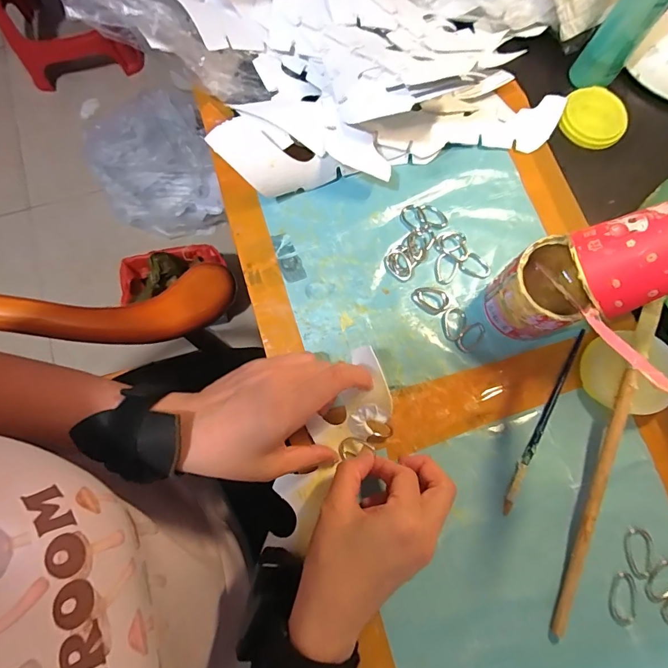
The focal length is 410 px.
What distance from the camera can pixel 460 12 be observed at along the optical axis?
0.408m

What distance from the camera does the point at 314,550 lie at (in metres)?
0.261

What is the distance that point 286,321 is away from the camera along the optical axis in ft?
1.167

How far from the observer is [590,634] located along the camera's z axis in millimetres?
305

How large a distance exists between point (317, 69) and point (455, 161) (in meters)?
0.158

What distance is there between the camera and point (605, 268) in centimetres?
26.4

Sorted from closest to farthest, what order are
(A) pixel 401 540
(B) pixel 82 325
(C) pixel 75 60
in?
(A) pixel 401 540, (B) pixel 82 325, (C) pixel 75 60

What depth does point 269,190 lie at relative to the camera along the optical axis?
359 millimetres

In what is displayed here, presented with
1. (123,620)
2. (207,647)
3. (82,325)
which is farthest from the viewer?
(82,325)

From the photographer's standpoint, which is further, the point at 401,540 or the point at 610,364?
the point at 610,364

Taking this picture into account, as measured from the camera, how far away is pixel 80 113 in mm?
1282

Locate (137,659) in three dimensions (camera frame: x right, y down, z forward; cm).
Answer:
(-9.8, 16.3, 20.4)

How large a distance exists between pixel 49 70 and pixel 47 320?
48.13 inches

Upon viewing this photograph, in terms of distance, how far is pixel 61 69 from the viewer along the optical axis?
1.231m

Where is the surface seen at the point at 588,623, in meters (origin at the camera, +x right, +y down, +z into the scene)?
(0.191, 0.217, 0.306)

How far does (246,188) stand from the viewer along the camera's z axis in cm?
38.8

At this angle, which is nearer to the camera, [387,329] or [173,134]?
[387,329]

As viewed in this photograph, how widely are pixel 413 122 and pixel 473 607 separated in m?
0.405

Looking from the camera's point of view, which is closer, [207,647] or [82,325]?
[207,647]

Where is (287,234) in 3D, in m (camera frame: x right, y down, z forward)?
(-0.043, -0.091, 0.374)

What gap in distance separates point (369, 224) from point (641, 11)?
276 mm

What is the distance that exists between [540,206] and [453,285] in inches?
4.77

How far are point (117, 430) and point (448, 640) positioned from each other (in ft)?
0.935
